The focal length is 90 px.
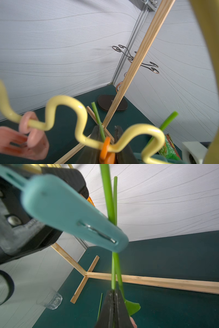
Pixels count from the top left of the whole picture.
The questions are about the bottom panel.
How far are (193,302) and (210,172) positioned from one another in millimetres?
386

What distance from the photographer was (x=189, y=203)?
14.20 inches

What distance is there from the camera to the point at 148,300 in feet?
1.024

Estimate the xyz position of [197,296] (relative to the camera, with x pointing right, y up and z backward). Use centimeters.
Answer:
(25.3, -13.4, -26.0)

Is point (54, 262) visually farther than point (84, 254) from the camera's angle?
No

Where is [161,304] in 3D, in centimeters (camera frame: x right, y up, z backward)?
(16.4, -17.2, -28.7)

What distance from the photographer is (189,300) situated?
0.263 metres

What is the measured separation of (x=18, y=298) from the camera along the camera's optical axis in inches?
19.99

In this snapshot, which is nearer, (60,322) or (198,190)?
(198,190)

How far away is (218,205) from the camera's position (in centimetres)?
32.5

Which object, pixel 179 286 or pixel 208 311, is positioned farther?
pixel 179 286

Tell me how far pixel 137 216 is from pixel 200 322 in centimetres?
43.6

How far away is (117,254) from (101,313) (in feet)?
0.157

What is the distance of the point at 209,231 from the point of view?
1.249 ft

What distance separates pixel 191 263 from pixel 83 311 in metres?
0.461

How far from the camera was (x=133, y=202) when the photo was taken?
462 millimetres

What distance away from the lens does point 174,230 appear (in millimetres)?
451

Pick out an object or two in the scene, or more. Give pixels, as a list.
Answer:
- teal clip [70,210]
- thin stem [113,277]
